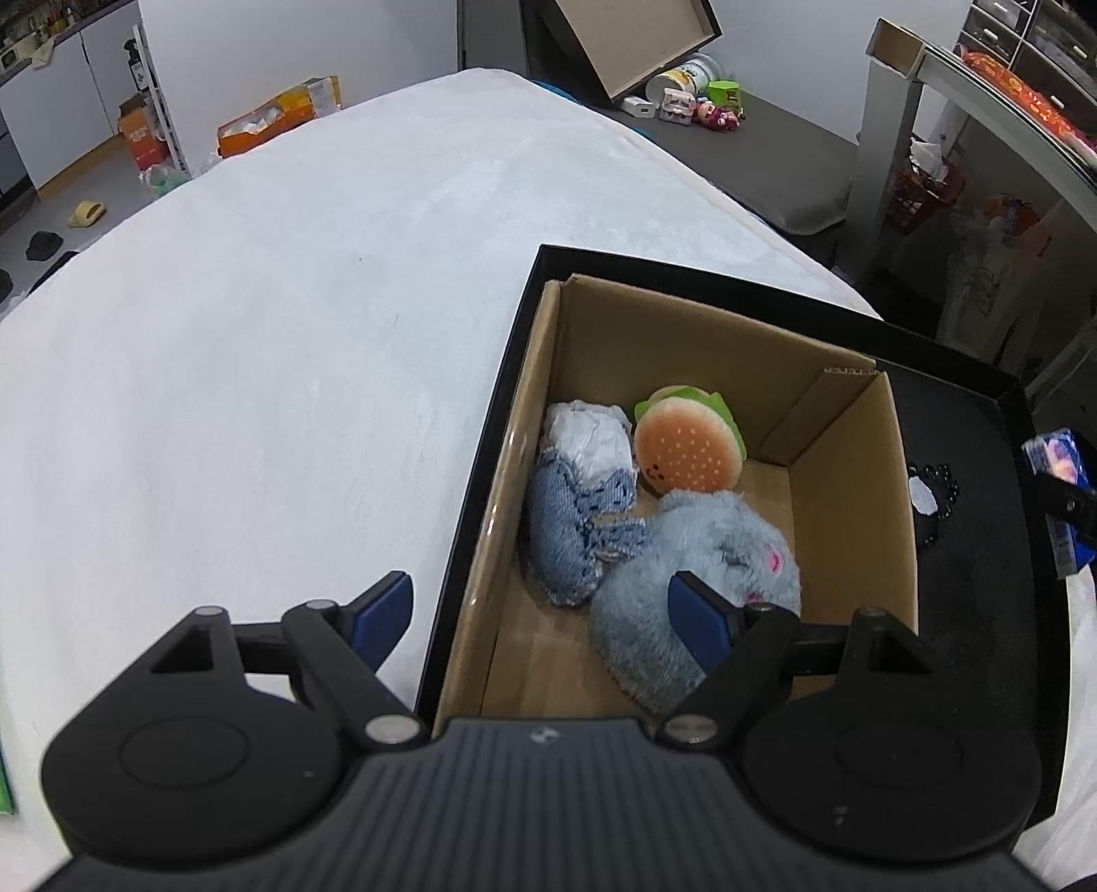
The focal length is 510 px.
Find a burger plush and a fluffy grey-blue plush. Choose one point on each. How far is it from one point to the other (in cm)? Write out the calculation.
Burger plush: pixel (688, 453), depth ≈ 21.8 cm
Fluffy grey-blue plush: pixel (686, 549), depth ≈ 17.2 cm
Gap in the image plane ≈ 3.7 cm
Depth gap = 21.8 − 17.2 = 4.6 cm
Total distance = √(gap in the image plane² + depth gap²) = √(3.7² + 4.6²) = 5.9 cm
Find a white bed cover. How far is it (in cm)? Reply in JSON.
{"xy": [273, 342], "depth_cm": 30.1}
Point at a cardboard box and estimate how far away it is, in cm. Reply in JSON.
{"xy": [851, 495], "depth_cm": 19.9}
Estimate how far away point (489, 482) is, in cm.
24.2
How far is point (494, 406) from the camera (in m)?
0.25
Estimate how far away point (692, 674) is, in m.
0.15
